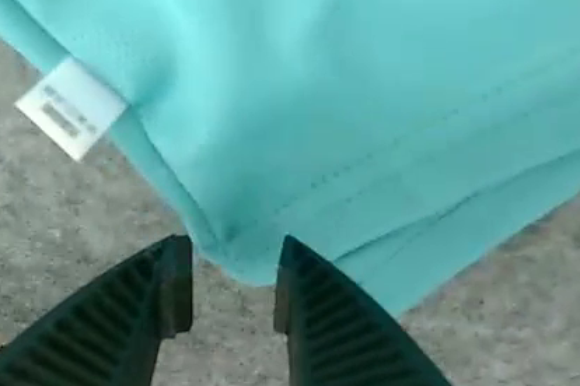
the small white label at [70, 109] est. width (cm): 1.7
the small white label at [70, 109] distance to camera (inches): 5.3
